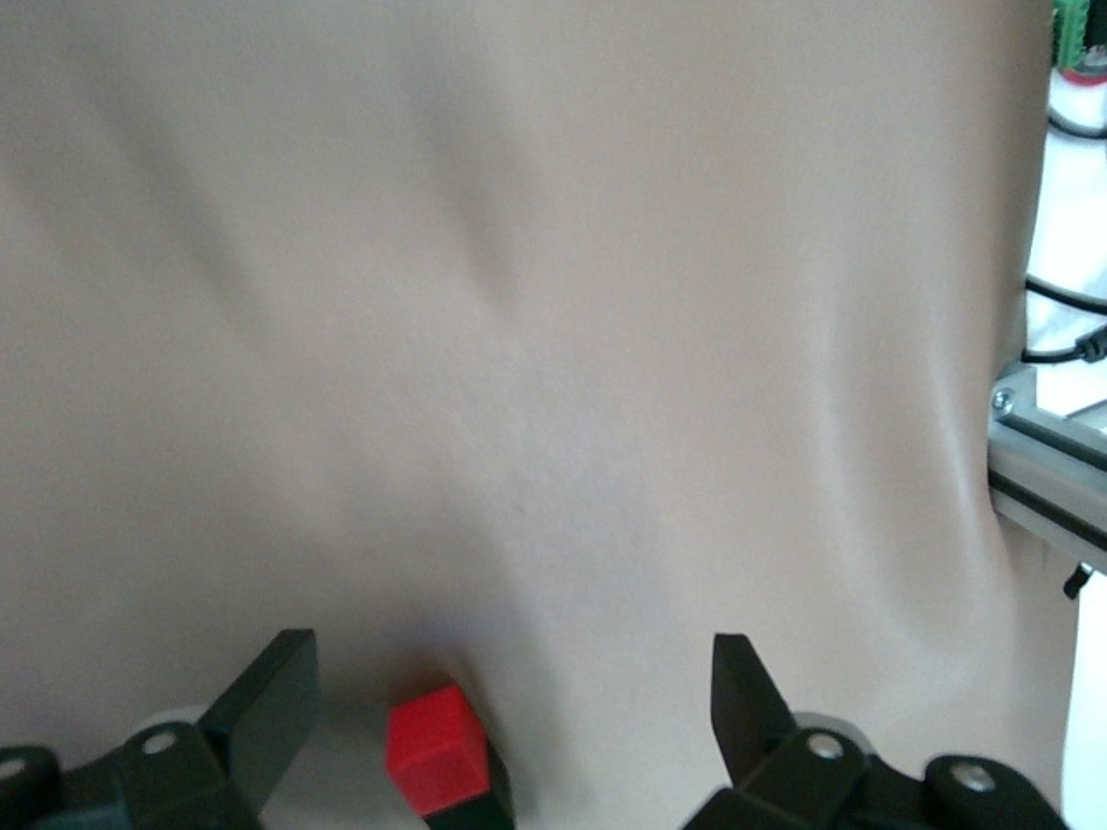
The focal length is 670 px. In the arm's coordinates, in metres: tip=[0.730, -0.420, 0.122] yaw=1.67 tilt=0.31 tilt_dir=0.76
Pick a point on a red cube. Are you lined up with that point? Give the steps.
Red cube: pixel (436, 751)
Where the gripper would land: (474, 474)
Gap right in the image: about -0.026 m
Gap up in the image: about -0.115 m
Image right, in the arm's axes = (cos(yaw), sin(yaw)) = (cos(1.67), sin(1.67)) = (-0.099, 0.995)
Image up, in the arm's axes = (-sin(yaw), cos(yaw)) = (-0.995, -0.099)
Move = gap right * image right + gap up * image up = -0.026 * (-0.099, 0.995) + (-0.115) * (-0.995, -0.099) = (0.117, -0.014) m
Target = tip + move = (0.730, -0.420) + (0.117, -0.014) = (0.847, -0.434) m
Distance to move = sqrt(0.117^2 + (-0.014)^2) = 0.118 m
Lined up (within 0.02 m)? 0.118 >= 0.02, so no
